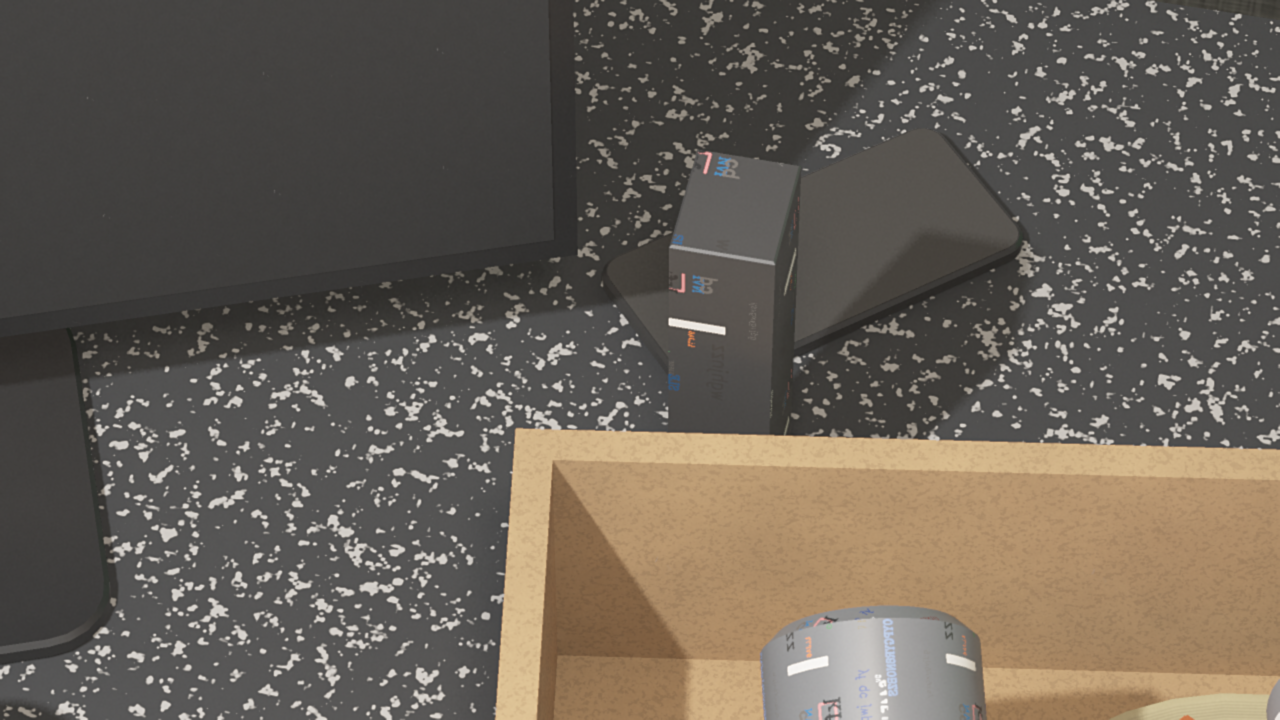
The z-distance from the camera to the box at 734,298 is 155 cm.
In camera coordinates, the spot at 1034,521 has a depth of 159 cm.
The photo places the spot at 339,495 at a depth of 171 cm.
